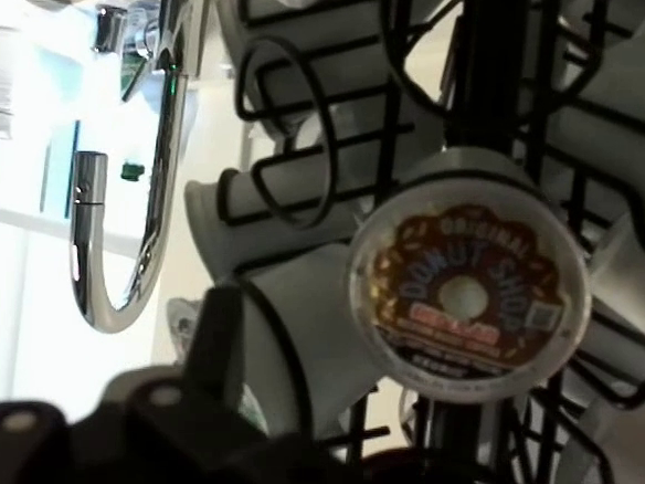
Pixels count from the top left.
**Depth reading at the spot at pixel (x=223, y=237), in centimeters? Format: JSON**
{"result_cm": 23.3}

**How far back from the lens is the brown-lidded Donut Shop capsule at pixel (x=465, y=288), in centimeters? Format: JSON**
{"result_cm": 16.7}

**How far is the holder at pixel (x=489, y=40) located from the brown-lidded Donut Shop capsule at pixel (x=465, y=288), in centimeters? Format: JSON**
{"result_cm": 9.2}

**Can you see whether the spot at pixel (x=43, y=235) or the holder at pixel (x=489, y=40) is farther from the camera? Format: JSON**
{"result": "spot at pixel (x=43, y=235)"}

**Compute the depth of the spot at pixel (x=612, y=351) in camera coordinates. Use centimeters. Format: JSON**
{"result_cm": 22.4}

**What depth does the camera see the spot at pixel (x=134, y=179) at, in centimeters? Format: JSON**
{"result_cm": 100.3}

